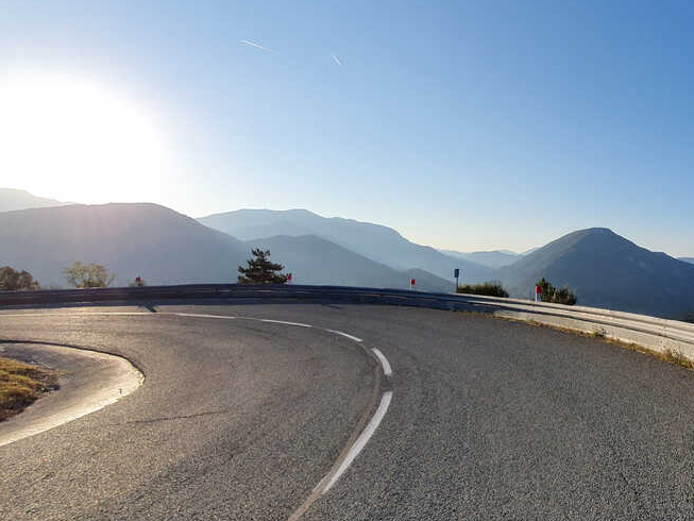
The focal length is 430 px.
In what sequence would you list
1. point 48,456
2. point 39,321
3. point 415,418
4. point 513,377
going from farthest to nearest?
1. point 39,321
2. point 513,377
3. point 415,418
4. point 48,456

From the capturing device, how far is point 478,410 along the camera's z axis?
5.39m

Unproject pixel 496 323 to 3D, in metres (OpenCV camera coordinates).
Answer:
(4.70, 1.99, 13.39)

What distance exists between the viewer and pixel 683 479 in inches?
142

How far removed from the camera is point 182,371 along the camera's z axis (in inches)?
319

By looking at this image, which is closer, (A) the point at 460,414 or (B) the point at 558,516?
(B) the point at 558,516

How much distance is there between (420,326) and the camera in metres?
13.0

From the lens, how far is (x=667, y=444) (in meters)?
4.29

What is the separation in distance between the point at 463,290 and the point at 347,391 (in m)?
17.4

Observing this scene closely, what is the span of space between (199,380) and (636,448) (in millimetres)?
6211

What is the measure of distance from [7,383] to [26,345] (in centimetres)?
511

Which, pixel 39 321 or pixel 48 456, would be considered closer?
pixel 48 456

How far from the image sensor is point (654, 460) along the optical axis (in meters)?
3.94

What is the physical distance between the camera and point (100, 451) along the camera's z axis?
445 centimetres

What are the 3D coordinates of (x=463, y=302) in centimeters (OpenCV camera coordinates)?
(465, 168, 1696)

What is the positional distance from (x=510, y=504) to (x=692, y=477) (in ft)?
5.77

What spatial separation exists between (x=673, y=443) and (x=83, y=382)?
887 cm

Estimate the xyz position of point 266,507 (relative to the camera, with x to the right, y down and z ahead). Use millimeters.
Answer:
(-582, 1804, 3250)

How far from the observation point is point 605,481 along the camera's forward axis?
357cm

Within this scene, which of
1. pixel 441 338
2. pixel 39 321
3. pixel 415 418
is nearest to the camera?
pixel 415 418

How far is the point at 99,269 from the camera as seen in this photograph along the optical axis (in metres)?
50.1

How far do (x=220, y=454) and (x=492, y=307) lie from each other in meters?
12.8
